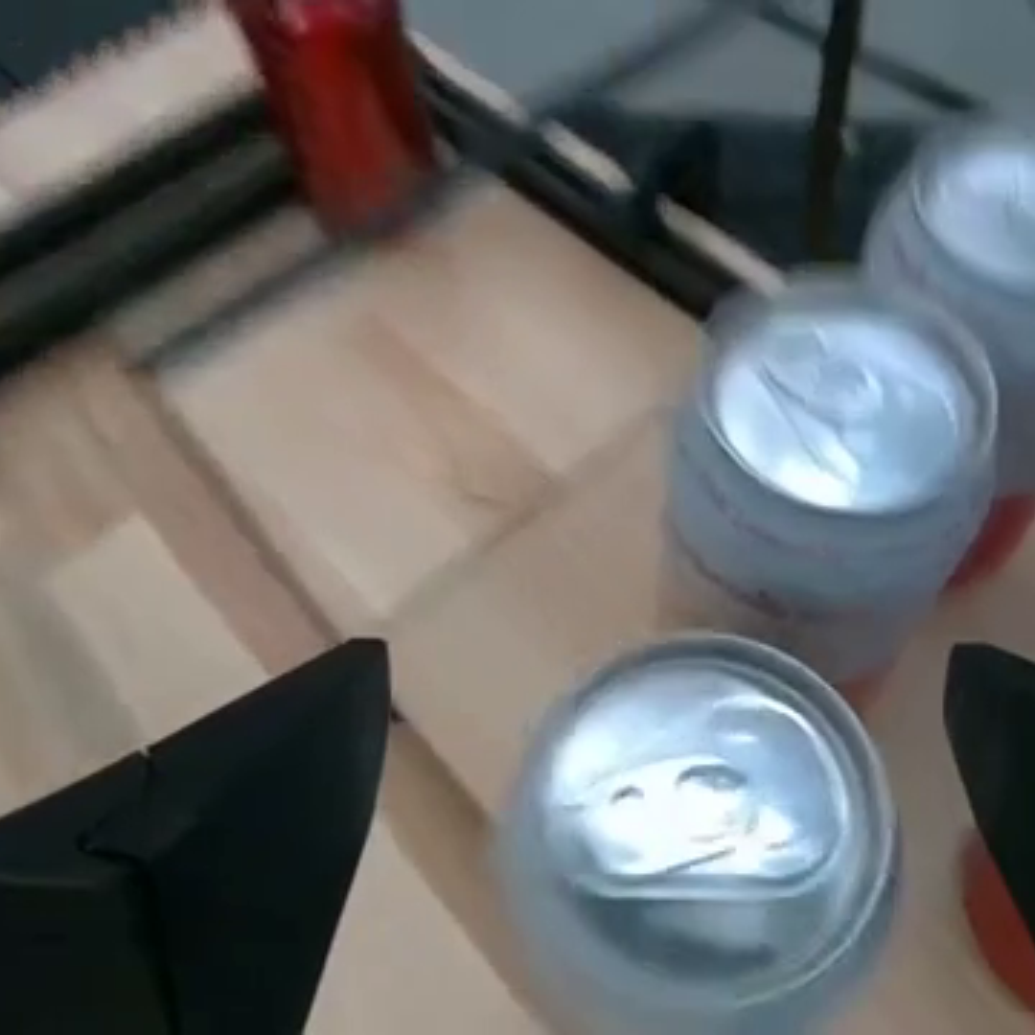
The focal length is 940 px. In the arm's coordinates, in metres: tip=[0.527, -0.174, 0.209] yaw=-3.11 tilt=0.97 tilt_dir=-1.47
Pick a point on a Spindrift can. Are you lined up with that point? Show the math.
Spindrift can: at (1030, 225)
Spot straight below the gripper: (677, 748)
Offset right in the picture ~ 0.079 m
Offset up in the picture ~ 0.113 m
Picture right, in the arm's axes = (cos(yaw), sin(yaw)) = (cos(-3.11), sin(-3.11)) = (-1.000, -0.032)
Picture up, in the arm's axes = (-sin(yaw), cos(yaw)) = (0.032, -1.000)
Move = offset right * picture right + offset up * picture up = 0.079 * (-1.000, -0.032) + 0.113 * (0.032, -1.000) = (-0.075, -0.116) m
Goal = tip + move = (0.527, -0.174) + (-0.075, -0.116) = (0.452, -0.290) m
Length of the move = sqrt((-0.075)**2 + (-0.116)**2) = 0.138 m
Lined up (within 0.02 m)? 0.138 >= 0.02, so no
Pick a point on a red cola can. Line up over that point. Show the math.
Red cola can: at (329, 44)
Spot straight below the gripper: (677, 748)
Offset right in the picture ~ -0.117 m
Offset up in the picture ~ 0.302 m
Picture right, in the arm's axes = (cos(yaw), sin(yaw)) = (cos(-3.11), sin(-3.11)) = (-1.000, -0.032)
Picture up, in the arm's axes = (-sin(yaw), cos(yaw)) = (0.032, -1.000)
Move = offset right * picture right + offset up * picture up = -0.117 * (-1.000, -0.032) + 0.302 * (0.032, -1.000) = (0.127, -0.298) m
Goal = tip + move = (0.527, -0.174) + (0.127, -0.298) = (0.654, -0.472) m
Length of the move = sqrt(0.127**2 + (-0.298)**2) = 0.324 m
Lined up to begin with (within 0.02 m)? 0.324 >= 0.02, so no
